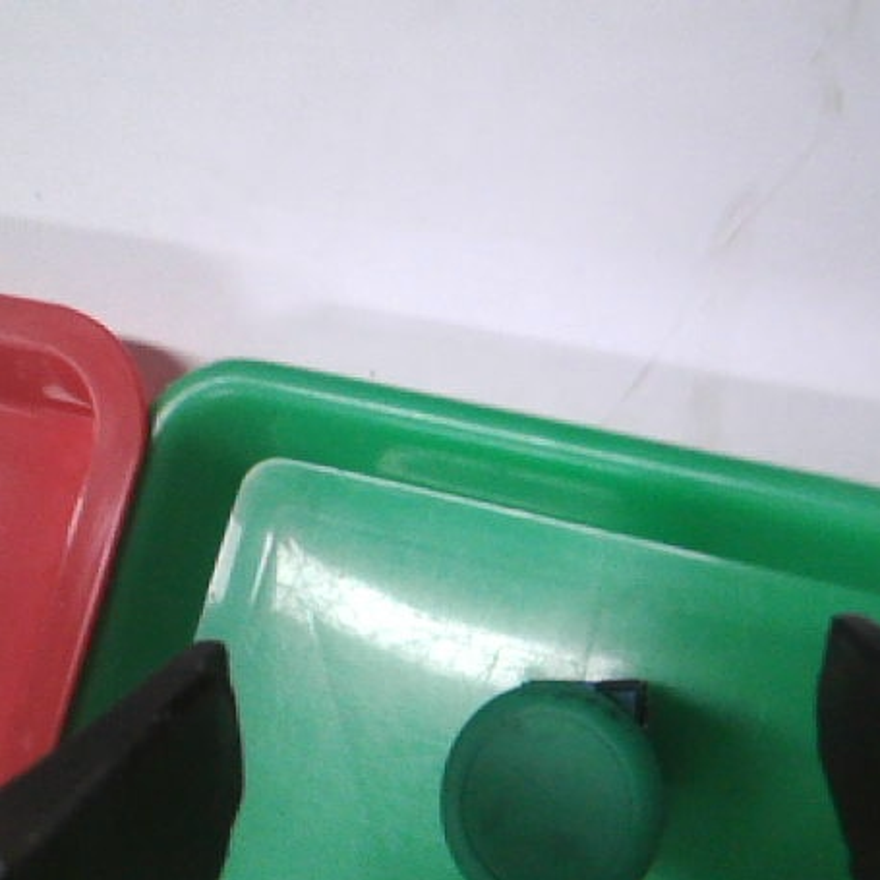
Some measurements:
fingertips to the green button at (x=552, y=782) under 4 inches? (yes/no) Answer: yes
